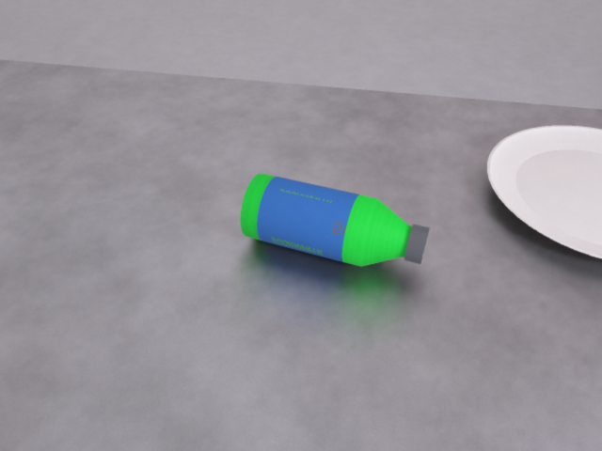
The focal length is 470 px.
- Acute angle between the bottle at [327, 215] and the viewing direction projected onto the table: 68°
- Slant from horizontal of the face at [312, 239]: 79°
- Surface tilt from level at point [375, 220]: 35°
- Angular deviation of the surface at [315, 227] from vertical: 31°
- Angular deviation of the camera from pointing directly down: 47°
